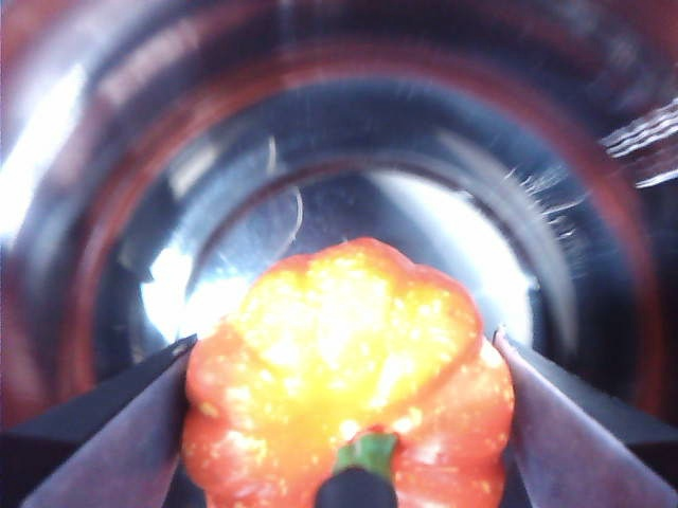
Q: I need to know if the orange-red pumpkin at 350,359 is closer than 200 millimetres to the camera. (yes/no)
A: yes
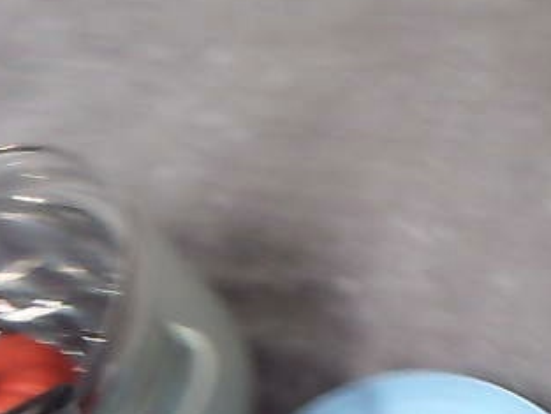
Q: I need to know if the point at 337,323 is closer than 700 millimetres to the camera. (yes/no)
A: yes
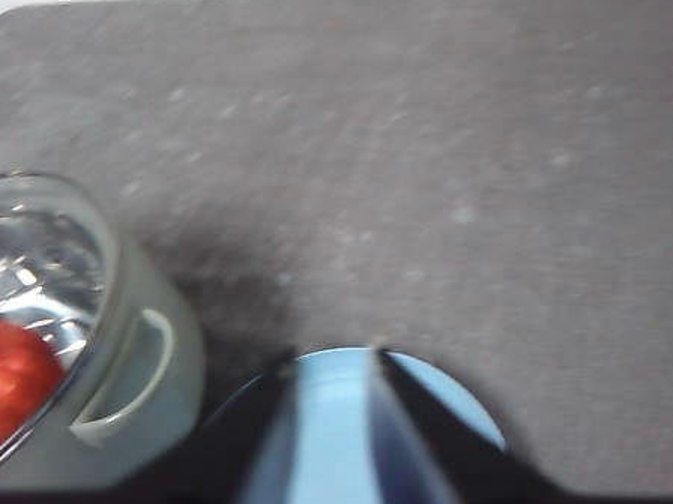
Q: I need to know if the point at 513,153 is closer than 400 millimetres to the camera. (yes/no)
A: no
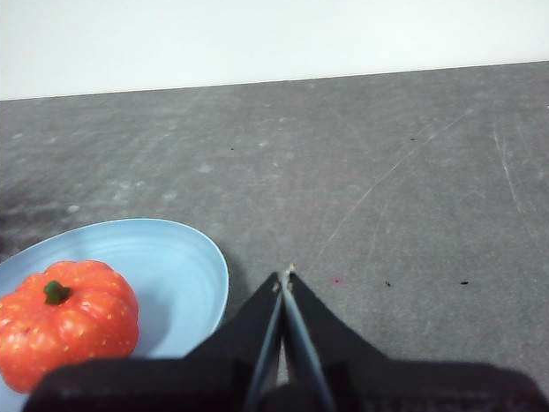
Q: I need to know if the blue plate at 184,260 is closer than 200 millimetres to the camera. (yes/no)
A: no
